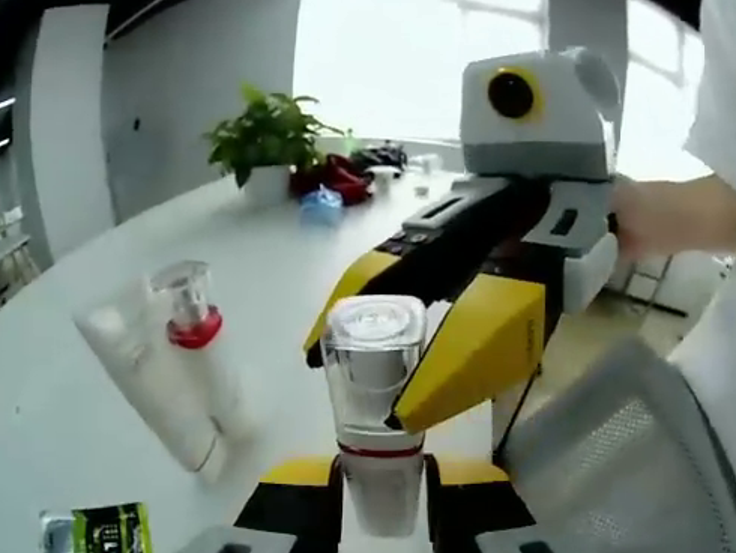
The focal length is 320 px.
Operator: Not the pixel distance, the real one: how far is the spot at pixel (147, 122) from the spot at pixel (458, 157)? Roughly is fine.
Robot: 2.7 meters
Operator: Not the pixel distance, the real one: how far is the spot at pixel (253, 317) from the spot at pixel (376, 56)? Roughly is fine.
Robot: 2.1 meters
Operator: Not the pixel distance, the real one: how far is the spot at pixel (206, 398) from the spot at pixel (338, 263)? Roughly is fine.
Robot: 0.4 meters
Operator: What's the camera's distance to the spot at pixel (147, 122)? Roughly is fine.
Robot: 2.1 meters
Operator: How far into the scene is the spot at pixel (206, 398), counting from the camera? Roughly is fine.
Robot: 0.2 meters
